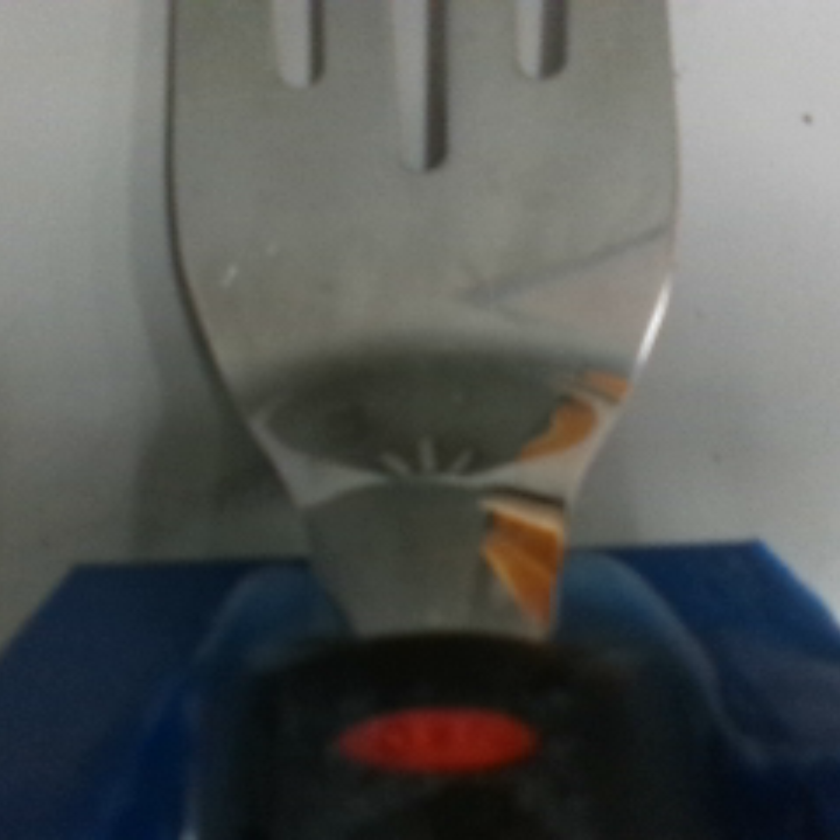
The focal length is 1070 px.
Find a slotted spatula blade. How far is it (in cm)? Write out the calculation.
Pixel: (418, 246)
Opposite edges: (197, 320), (663, 320)
Size in the image = 663 - 197 = 466 px
Real size: about 3.7 cm
Distance from the camera = focal length * real size / size in the image = 1070 * 3.7 / 466 = 8.5 cm
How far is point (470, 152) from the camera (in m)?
0.088
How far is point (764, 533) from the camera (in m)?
0.086
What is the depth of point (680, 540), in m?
0.086
